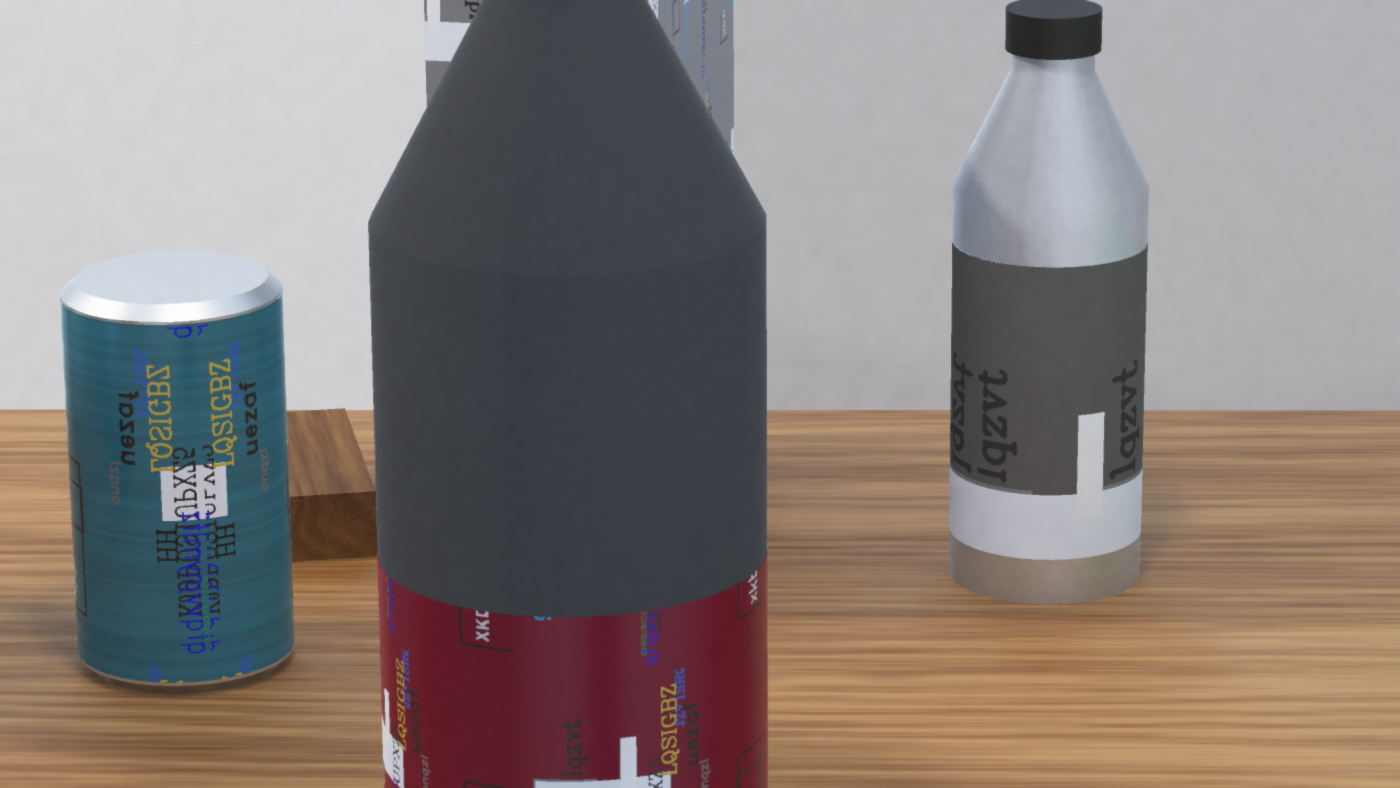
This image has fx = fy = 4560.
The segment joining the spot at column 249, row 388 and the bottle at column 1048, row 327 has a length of twenty-five centimetres.
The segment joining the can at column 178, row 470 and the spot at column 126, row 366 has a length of three centimetres.
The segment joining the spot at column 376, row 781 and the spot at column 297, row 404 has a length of one hundred twenty-three centimetres.
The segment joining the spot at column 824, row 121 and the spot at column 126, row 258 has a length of two hundred seventy-seven centimetres.
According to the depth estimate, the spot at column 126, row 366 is one hundred thirty-four centimetres from the camera.
